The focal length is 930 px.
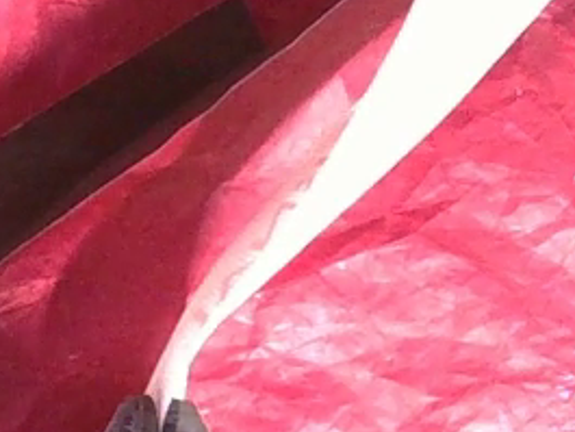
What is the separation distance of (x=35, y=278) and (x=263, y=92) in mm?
44

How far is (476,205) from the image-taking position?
6.55 inches

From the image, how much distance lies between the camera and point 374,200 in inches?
6.45

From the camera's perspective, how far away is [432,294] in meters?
0.17

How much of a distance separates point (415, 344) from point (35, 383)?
68mm

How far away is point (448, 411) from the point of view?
0.571ft

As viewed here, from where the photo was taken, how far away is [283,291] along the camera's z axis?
0.532 ft

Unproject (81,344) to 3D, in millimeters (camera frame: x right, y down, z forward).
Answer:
(-33, 20, 145)

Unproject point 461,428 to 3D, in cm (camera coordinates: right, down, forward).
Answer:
(3.2, 4.0, 17.6)

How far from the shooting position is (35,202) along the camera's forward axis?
0.14m

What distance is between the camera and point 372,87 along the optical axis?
14.4cm

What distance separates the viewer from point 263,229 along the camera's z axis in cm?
14.5

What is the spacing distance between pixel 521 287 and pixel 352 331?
0.101ft

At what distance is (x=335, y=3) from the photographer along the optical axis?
149 millimetres

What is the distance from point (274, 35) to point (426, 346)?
62 millimetres

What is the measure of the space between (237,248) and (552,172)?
0.06m

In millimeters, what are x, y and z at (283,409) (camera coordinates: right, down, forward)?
(-1, 35, 167)
